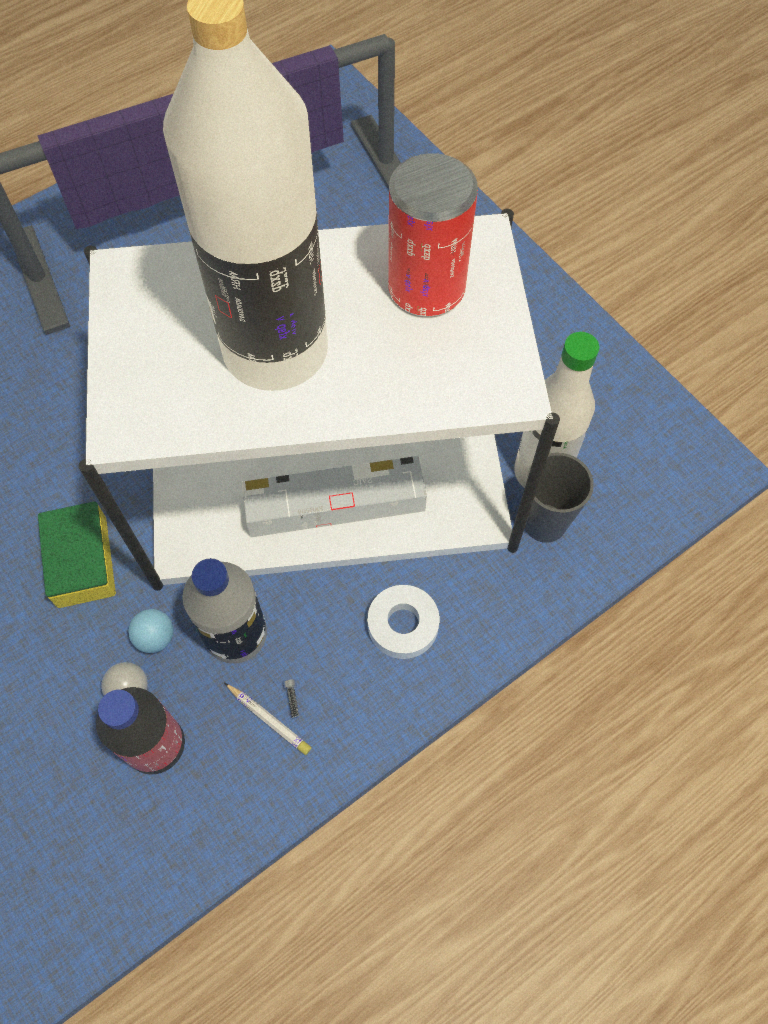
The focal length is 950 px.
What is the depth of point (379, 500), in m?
0.961
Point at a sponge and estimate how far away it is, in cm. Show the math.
Location: (76, 555)
Endpoints: (69, 507), (81, 602)
Size in pixels = sqrt((81 - 69)^2 + (602 - 507)^2) = 96 px
True size ≈ 9.8 cm
Depth = focal length * true size / size in pixels = 950 * 9.8 / 96 = 97.0 cm
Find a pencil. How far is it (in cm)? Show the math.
Location: (270, 720)
Endpoints: (224, 682), (308, 751)
Size in pixels = sqrt((308 - 224)^2 + (751 - 682)^2) = 109 px
True size ≈ 10.8 cm
Depth = focal length * true size / size in pixels = 950 * 10.8 / 109 = 94.1 cm
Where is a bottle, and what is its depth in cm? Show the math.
Location: (249, 201)
Endpoints: (181, 200), (313, 188)
Size in pixels = sqrt((313 - 181)^2 + (200 - 188)^2) = 133 px
True size ≈ 8.3 cm
Depth = focal length * true size / size in pixels = 950 * 8.3 / 133 = 59.3 cm
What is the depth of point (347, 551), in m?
0.978
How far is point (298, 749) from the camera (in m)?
0.902
